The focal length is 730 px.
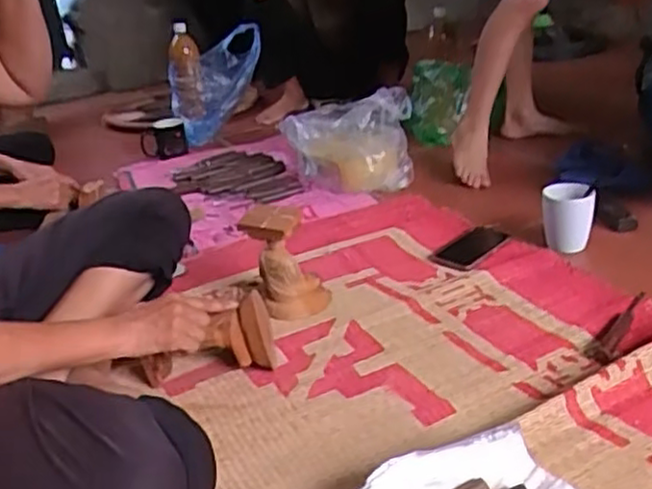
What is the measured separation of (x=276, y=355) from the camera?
102.6cm

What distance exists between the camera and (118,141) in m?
2.15

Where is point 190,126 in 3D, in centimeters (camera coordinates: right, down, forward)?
(-36.8, -32.0, 197.6)

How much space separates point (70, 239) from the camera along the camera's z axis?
3.876 feet

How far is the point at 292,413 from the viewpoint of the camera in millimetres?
934

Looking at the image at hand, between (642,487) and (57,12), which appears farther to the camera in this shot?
(57,12)

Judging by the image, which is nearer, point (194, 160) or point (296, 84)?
point (194, 160)

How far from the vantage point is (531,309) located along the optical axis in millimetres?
1121

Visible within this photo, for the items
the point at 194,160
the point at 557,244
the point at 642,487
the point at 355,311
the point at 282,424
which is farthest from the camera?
the point at 194,160

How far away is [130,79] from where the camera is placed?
2.61m

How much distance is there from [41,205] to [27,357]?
743 millimetres

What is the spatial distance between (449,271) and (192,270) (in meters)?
0.47

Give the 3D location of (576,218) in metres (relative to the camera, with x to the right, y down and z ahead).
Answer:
(0.429, -0.044, 1.245)

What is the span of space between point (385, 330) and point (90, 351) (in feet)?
1.42

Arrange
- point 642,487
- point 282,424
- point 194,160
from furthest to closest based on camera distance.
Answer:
1. point 194,160
2. point 282,424
3. point 642,487

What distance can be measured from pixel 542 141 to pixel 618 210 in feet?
1.78

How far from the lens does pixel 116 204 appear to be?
116.7cm

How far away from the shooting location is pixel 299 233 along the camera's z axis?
4.432ft

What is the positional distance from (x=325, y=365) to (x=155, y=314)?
0.25 meters

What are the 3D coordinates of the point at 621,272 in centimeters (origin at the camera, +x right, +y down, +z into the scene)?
(53.5, 5.1, 131.7)

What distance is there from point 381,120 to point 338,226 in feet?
1.11

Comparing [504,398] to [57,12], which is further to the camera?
[57,12]

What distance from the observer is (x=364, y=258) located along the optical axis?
1363mm
